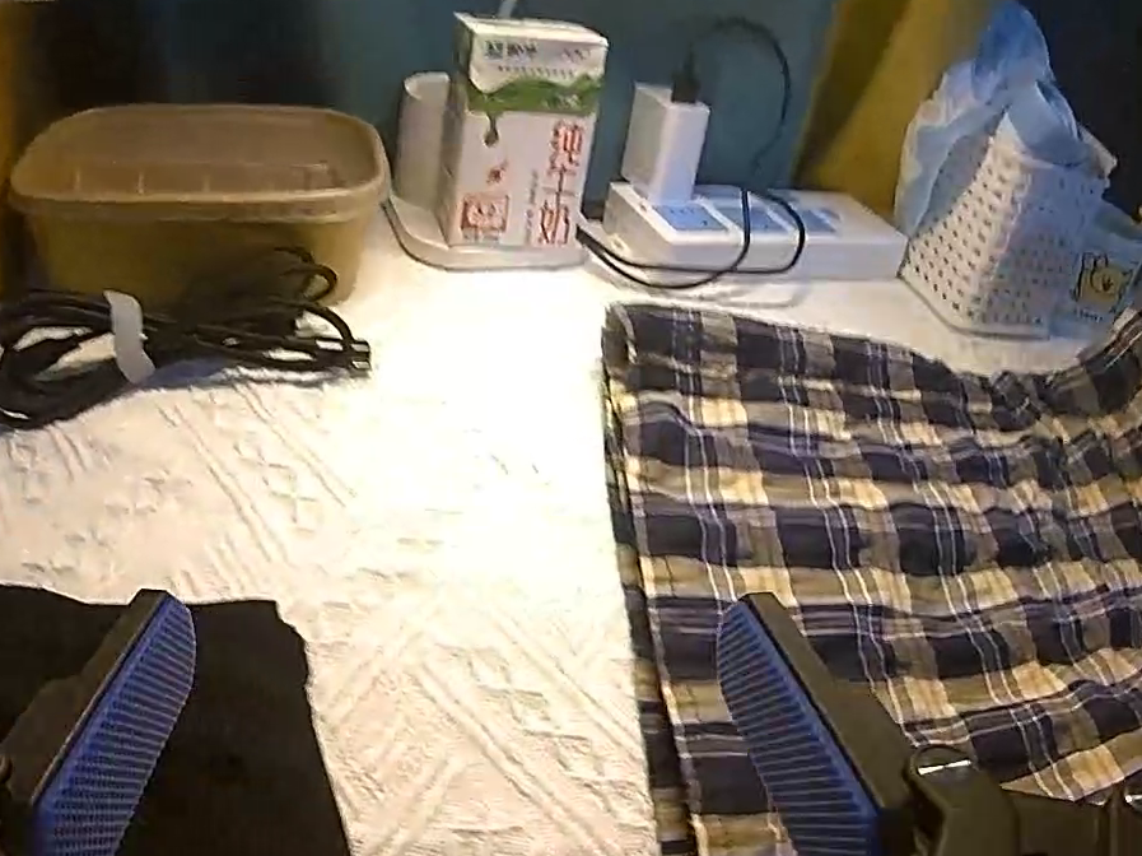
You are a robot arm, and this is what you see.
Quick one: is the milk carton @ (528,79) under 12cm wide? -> Yes.
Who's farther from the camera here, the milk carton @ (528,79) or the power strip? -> The power strip.
